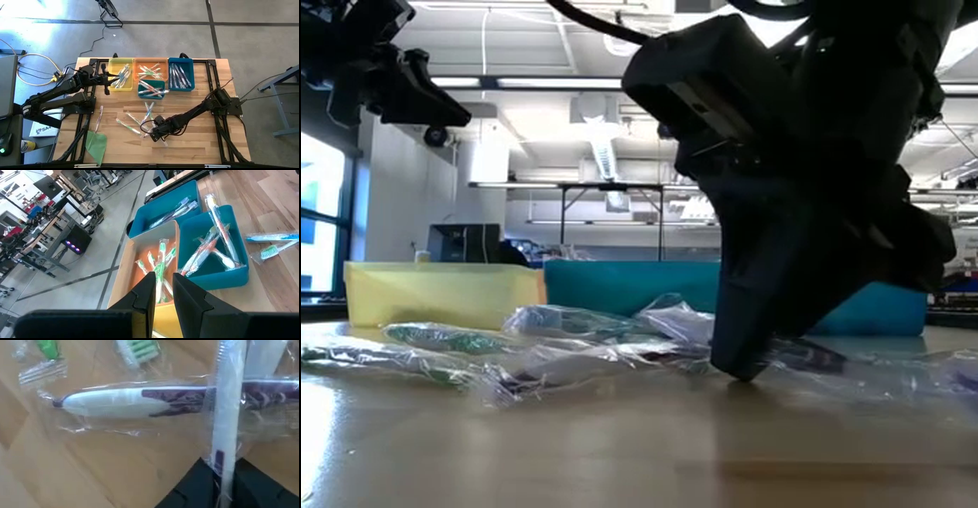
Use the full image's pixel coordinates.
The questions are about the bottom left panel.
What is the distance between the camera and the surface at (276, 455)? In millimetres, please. Estimated at 93 mm.
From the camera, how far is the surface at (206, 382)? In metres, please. The camera is 0.106 m from the surface at (206, 382).
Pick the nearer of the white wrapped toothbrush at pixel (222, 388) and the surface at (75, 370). The nearer one is the white wrapped toothbrush at pixel (222, 388).
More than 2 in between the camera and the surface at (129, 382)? Yes
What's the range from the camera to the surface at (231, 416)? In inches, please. Somewhere near 3.4 in.
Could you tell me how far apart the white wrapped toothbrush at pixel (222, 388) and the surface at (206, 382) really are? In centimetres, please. Around 1.6 cm, point to point.
